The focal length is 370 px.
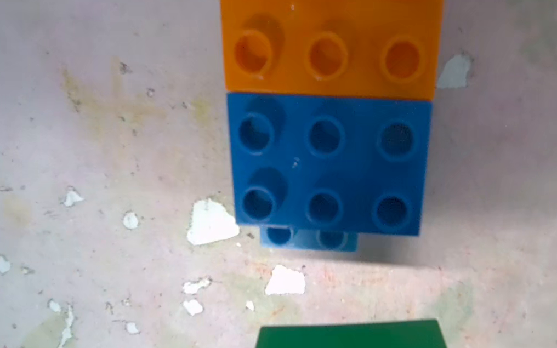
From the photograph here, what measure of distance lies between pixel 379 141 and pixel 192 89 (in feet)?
0.248

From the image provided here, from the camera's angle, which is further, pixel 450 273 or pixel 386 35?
pixel 450 273

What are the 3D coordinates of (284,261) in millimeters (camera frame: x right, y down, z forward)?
(3, 32, 144)

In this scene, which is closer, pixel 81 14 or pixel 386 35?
pixel 386 35

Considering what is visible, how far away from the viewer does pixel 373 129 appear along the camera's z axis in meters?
0.081

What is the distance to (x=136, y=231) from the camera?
0.510 ft

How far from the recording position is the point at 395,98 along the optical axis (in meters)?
0.078

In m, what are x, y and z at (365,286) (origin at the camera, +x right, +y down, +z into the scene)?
(0.034, 0.041, 0.138)

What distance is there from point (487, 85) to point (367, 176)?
5.7cm

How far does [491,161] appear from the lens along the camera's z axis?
11.3 centimetres

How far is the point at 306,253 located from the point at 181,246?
49mm

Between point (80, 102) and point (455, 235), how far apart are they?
140mm

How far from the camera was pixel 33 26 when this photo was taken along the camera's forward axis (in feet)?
0.459

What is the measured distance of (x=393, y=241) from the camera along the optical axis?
0.426ft

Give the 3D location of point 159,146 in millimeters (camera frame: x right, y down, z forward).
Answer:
(-41, -9, 142)

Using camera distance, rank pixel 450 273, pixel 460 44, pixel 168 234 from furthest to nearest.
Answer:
1. pixel 168 234
2. pixel 450 273
3. pixel 460 44

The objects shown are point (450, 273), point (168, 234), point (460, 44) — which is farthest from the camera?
point (168, 234)

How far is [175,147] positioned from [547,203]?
0.430 feet

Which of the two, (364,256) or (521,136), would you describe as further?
(364,256)

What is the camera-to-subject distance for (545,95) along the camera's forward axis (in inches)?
4.08

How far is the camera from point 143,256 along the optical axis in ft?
0.519

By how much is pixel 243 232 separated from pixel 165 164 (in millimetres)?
36

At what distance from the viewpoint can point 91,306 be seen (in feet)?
0.564
